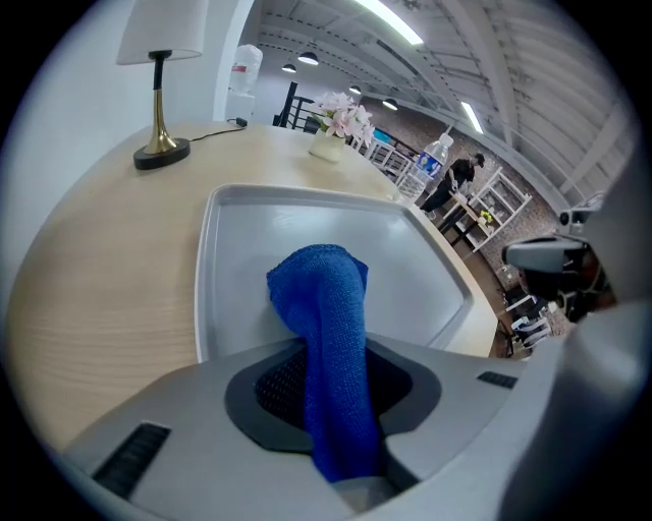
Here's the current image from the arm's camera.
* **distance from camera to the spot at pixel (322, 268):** 4.0in
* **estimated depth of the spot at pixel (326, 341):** 3.2in
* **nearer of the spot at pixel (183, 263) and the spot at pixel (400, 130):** the spot at pixel (183, 263)
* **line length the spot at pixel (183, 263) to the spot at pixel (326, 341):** 6.1in
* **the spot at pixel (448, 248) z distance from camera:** 15.3in
